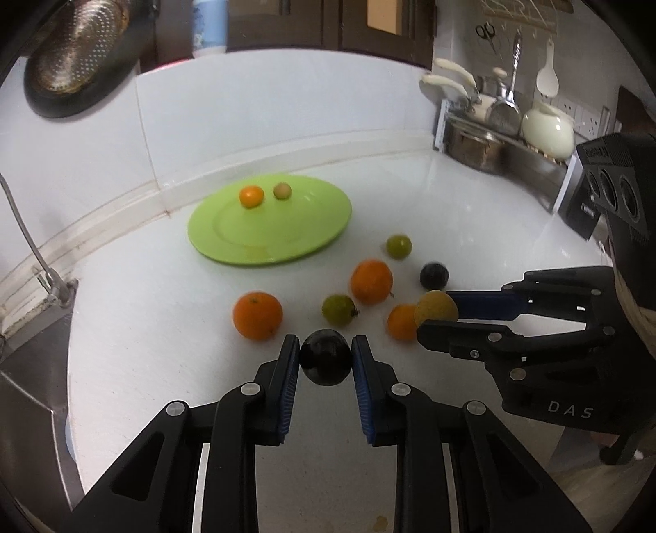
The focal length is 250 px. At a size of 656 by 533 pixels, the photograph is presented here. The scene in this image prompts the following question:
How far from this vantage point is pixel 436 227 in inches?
13.10

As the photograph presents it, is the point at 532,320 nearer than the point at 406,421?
No

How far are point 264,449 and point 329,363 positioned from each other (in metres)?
0.098

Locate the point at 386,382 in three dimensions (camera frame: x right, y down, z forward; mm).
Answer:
(22, 38, 85)

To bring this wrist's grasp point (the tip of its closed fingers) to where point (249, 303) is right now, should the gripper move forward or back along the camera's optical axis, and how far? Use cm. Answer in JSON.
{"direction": "forward", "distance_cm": 6.0}

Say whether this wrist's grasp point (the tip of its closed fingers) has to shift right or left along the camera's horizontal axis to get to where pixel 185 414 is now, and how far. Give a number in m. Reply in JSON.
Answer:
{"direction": "left", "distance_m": 0.044}

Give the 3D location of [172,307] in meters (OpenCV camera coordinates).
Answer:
(-0.158, 0.030, 0.226)

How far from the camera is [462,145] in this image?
535 mm

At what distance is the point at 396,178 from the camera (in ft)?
1.481

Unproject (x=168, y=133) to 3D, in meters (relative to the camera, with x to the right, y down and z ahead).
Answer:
(-0.246, -0.227, 0.292)

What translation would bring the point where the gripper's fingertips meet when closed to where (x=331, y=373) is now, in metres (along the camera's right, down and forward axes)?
(0.003, 0.008, -0.022)

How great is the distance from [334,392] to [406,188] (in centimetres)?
37.8

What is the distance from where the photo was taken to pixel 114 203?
296 mm

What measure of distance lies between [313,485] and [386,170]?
52.2 centimetres

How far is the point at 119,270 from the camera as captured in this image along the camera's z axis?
0.264m

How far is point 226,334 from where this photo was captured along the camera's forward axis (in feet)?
0.682

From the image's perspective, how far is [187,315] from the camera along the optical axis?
0.221 meters

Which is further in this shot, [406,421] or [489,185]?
[489,185]

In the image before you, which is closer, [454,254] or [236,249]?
[236,249]

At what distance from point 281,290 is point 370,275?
0.089 meters

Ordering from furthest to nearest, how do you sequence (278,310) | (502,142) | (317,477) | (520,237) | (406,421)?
(502,142), (520,237), (278,310), (317,477), (406,421)

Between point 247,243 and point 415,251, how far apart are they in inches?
7.98

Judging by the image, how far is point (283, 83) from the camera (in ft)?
1.116

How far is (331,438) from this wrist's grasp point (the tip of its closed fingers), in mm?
79

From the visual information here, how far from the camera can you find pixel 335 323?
0.205 meters

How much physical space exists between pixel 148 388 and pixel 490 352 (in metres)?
0.246

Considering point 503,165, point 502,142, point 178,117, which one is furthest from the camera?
point 503,165
